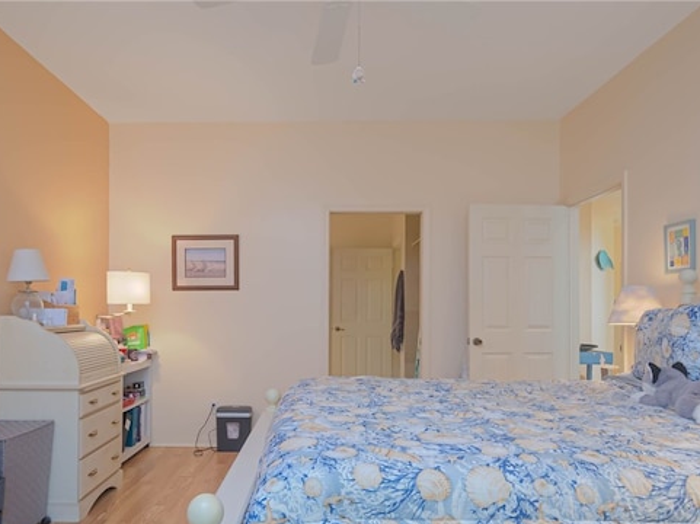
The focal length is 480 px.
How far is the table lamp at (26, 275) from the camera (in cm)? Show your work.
Edge pixels: (32, 248), (21, 317)
Actual size ≈ 38.8 cm
Apparent size = √((32 − 21)² + (317 − 248)²) = 70 px
Depth = focal length × actual size ÷ apparent size = 480 × 38.8 ÷ 70 = 266.1 cm
